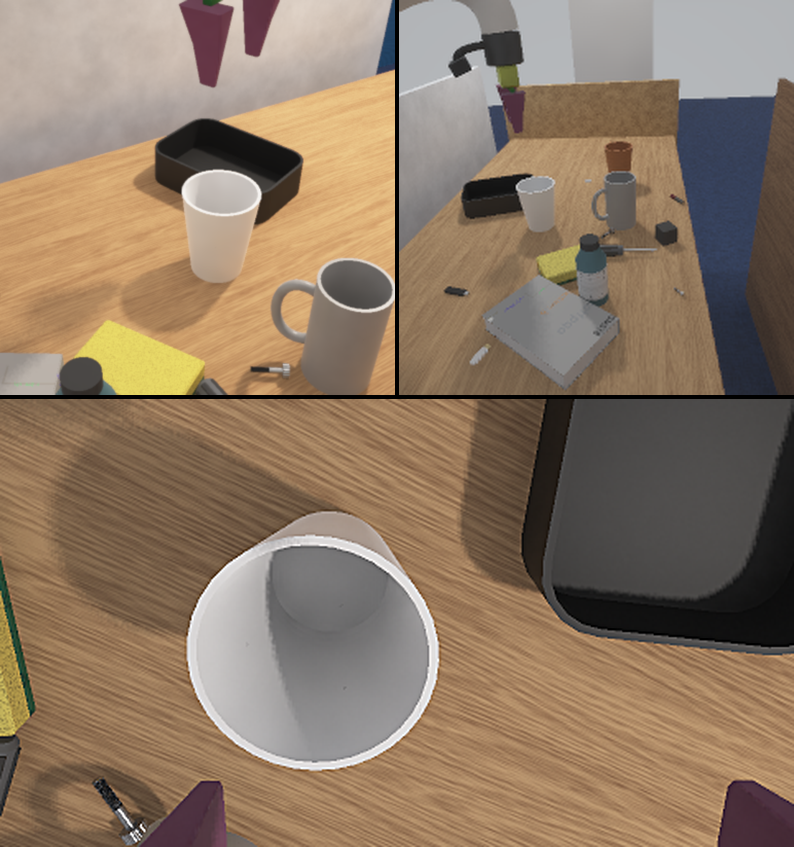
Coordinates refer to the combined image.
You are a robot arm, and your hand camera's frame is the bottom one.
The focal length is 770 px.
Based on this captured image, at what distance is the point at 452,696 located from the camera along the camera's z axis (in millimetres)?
369

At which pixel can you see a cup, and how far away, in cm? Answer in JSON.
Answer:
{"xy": [314, 646], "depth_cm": 33.8}

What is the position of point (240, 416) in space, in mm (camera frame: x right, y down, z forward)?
(-66, -87, 324)

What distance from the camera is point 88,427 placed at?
324 millimetres

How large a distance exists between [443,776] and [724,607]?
0.500 feet

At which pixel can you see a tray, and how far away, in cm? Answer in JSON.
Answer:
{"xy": [712, 486], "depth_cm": 33.6}

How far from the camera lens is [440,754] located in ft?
1.243

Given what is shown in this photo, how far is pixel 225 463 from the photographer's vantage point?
1.084 feet

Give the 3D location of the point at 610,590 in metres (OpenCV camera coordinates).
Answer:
(0.095, -0.014, 0.350)

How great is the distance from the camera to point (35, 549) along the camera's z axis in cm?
34.0

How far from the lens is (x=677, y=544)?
344 mm

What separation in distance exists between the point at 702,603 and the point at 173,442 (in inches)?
9.56

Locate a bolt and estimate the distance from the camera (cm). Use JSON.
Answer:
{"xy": [120, 812], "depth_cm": 37.4}

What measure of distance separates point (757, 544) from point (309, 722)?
0.211m

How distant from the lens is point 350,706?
29.2 cm

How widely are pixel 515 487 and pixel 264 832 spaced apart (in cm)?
21.1

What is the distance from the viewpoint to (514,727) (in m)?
0.375
